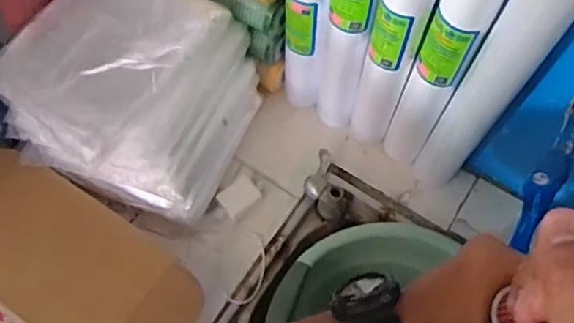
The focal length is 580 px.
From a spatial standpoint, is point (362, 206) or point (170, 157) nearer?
point (170, 157)

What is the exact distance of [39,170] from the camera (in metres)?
0.821

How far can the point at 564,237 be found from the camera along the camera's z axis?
9.54 inches

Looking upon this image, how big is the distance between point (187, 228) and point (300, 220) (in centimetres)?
16.7

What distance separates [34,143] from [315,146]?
402 mm

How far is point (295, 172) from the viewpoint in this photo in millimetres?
898

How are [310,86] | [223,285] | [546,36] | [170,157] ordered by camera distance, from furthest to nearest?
[310,86]
[223,285]
[170,157]
[546,36]

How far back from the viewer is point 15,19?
31.13 inches

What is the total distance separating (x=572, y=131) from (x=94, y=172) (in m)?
0.573

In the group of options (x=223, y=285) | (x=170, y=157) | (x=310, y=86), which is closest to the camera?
(x=170, y=157)

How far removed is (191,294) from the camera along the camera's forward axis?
768 mm

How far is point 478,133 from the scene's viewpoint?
739 millimetres

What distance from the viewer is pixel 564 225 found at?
24.5 centimetres

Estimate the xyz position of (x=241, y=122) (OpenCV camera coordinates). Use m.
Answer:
(-0.066, -0.056, 0.848)

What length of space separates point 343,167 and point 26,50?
47.3cm

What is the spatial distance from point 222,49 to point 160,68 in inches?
3.55

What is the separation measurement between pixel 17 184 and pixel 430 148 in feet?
1.882

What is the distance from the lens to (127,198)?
0.824 meters

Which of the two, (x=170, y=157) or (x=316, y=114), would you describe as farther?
(x=316, y=114)

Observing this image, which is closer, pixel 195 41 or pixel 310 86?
pixel 195 41

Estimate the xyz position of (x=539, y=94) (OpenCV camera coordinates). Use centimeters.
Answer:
(31.2, -8.2, 71.0)

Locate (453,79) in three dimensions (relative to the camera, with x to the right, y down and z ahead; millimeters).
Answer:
(199, -98, 688)

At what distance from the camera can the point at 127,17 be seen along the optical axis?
2.508 ft
